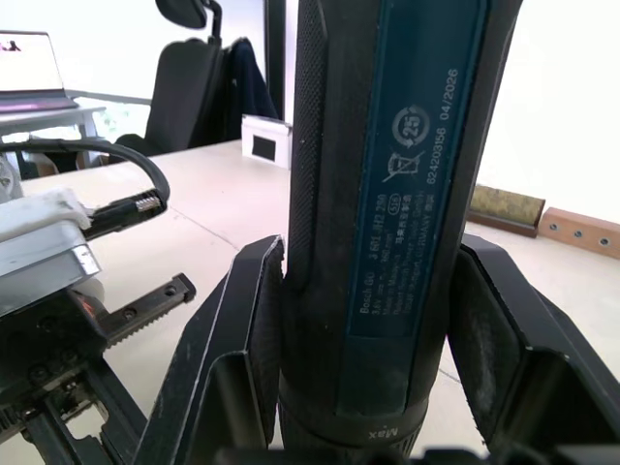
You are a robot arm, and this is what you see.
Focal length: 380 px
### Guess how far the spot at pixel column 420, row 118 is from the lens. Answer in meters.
0.060 meters.

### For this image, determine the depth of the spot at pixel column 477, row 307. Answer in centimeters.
6.9 centimeters.

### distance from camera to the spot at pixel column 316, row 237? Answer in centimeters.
7.1 centimeters.

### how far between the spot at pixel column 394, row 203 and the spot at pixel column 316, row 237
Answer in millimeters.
16 millimeters.

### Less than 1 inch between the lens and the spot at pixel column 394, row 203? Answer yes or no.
No.

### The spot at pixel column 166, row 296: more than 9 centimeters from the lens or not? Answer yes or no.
Yes.

